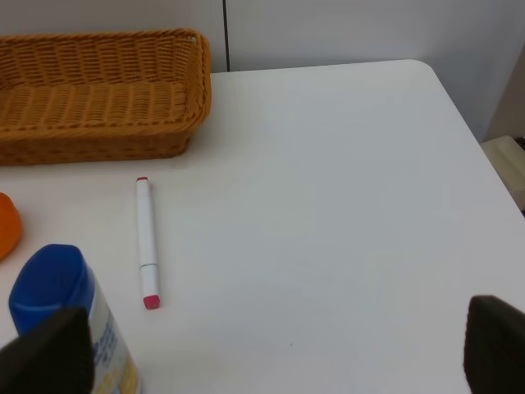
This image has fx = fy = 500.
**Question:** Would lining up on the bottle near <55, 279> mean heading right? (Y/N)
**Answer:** N

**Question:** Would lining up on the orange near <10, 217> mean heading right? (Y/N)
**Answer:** N

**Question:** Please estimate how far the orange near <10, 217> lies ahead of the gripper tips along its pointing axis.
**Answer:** Roughly 310mm.

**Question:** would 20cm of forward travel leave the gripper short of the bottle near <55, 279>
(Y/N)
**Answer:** N

